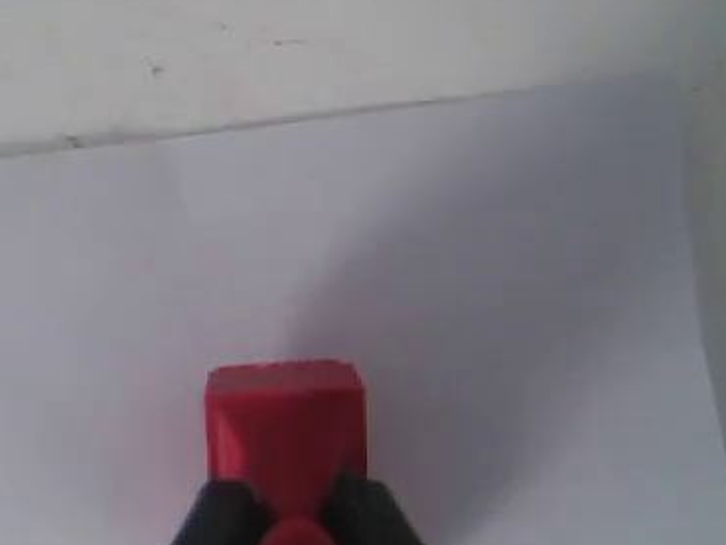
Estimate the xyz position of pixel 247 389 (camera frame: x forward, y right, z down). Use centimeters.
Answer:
(11.7, -1.4, 1.4)

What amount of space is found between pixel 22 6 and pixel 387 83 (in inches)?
2.35

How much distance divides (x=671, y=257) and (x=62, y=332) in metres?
0.101

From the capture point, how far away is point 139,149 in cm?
15.5

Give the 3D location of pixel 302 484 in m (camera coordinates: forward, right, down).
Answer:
(0.114, -0.007, 0.025)

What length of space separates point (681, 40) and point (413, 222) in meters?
0.053

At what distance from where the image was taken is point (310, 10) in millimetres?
158

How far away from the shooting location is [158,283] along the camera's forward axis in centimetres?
15.6

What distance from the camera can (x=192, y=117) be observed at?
6.14 inches

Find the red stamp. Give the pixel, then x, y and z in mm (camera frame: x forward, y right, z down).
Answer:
(283, 425), at (115, -10, 18)

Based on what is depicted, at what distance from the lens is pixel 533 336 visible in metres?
0.164

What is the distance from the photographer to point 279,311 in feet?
0.520

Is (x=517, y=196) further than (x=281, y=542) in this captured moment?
Yes

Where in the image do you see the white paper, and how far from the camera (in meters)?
(6,358), 0.153 meters

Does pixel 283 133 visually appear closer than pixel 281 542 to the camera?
No

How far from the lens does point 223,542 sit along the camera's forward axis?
9.6 cm

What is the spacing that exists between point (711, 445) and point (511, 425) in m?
0.034

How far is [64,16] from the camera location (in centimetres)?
15.3

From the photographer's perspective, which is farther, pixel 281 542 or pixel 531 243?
pixel 531 243
